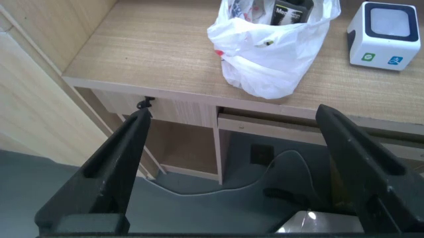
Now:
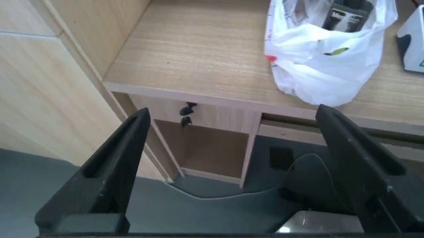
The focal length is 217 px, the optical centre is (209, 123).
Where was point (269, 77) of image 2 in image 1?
[220, 71]
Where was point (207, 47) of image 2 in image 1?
[166, 44]
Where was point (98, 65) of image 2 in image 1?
[56, 61]
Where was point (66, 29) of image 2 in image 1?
[16, 24]
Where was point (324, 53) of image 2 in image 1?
[255, 46]
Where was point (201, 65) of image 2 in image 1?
[157, 61]
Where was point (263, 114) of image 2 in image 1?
[218, 107]
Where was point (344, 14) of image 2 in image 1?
[286, 9]
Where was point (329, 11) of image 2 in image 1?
[274, 7]
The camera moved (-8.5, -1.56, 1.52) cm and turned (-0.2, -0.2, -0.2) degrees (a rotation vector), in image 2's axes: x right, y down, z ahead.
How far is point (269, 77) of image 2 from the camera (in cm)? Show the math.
Match in image 1: (220, 71)
Lens distortion: small
Corrected for the turn = (220, 71) rotated by (0.2, 0.2, 0.2) degrees = (221, 70)
Disparity in x = 221 - 269 = -48 px
Pixels from centre = 221 - 209 = 12 px
Depth = (focal length * move right - pixels from centre * move ahead) / disparity = (217 * (-8.5) - 12 * 1.52) / (-48) = (-1844.5 - 18.24) / (-48) = -1862.74 / (-48) = 38.8 cm
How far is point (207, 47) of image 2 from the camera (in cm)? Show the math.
Match in image 1: (166, 44)
Lens distortion: small
Corrected for the turn = (166, 44) rotated by (0.2, 0.2, 0.2) degrees = (167, 43)
Disparity in x = 167 - 207 = -40 px
Pixels from centre = 167 - 209 = -42 px
Depth = (focal length * move right - pixels from centre * move ahead) / disparity = (217 * (-8.5) - (-42) * 1.52) / (-40) = (-1844.5 - (-63.84)) / (-40) = -1780.66 / (-40) = 44.5 cm
